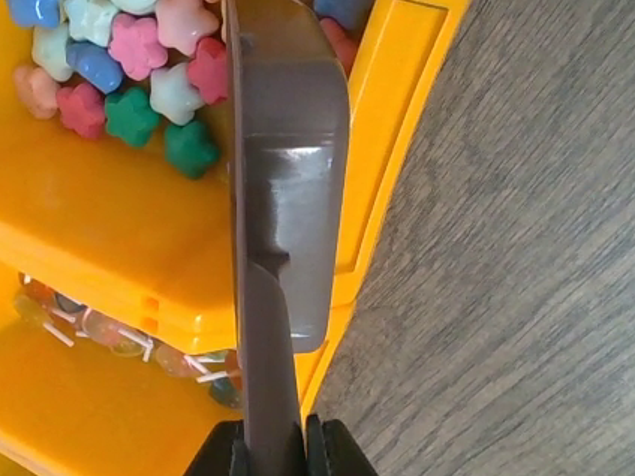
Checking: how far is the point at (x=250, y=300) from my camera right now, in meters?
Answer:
0.106 m
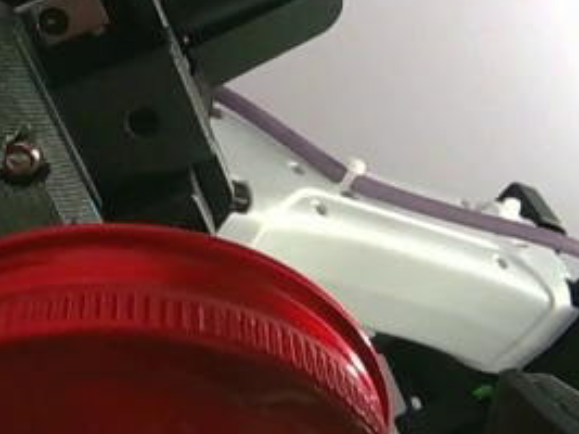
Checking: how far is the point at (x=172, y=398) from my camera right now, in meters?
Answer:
0.078 m
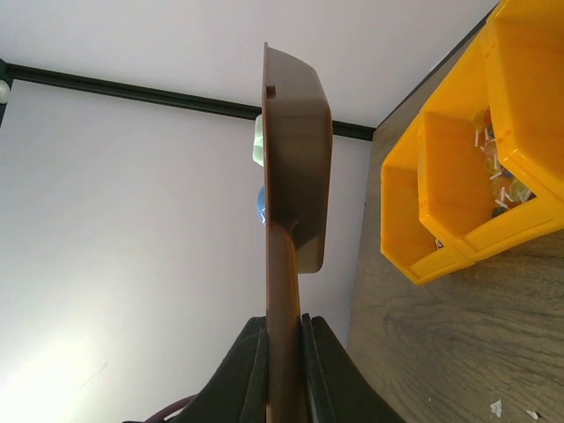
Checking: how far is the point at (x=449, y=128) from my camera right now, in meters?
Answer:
0.388 m
